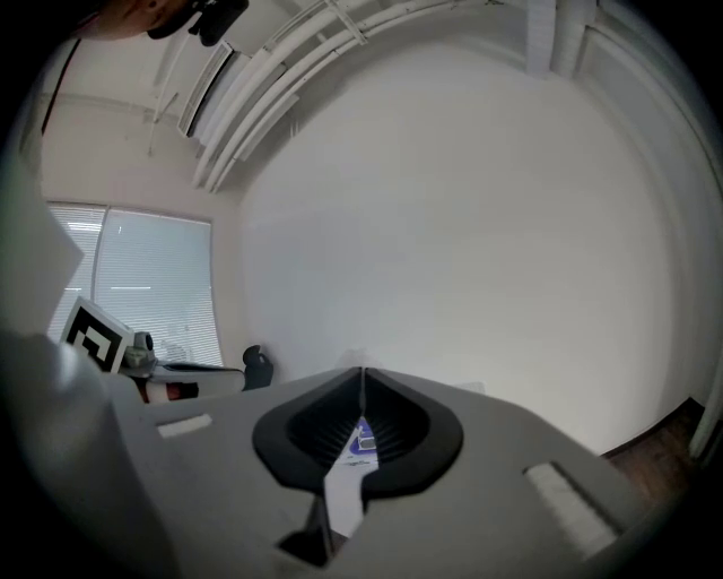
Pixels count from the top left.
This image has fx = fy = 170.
Measured from the camera, the spot at x=471, y=266 is 53.9 cm away.
The depth of the spot at x=252, y=311 is 132.3 cm.
Judging by eye, the spot at x=393, y=257 is 68.6 cm from the camera.
The spot at x=227, y=296 lies at roughly 132.2 cm from the camera.
